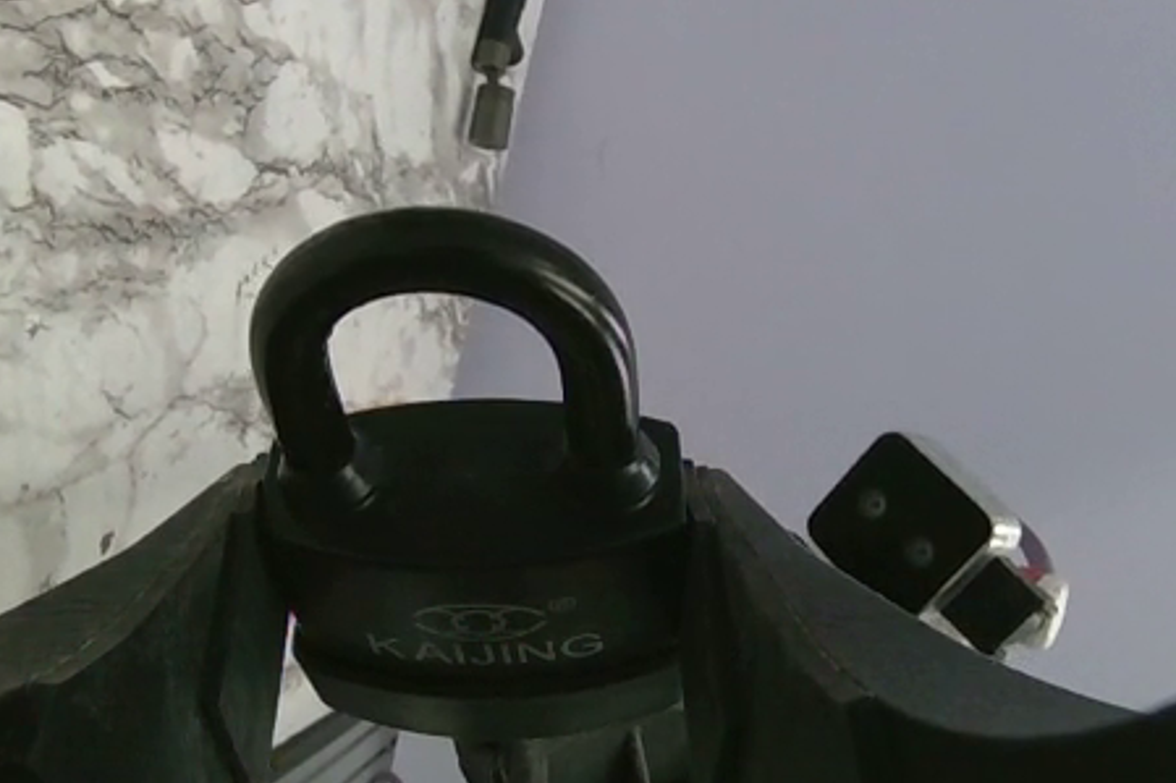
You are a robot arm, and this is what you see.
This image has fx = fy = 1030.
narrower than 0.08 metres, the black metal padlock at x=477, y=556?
Yes
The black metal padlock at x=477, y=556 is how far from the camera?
~0.117 metres
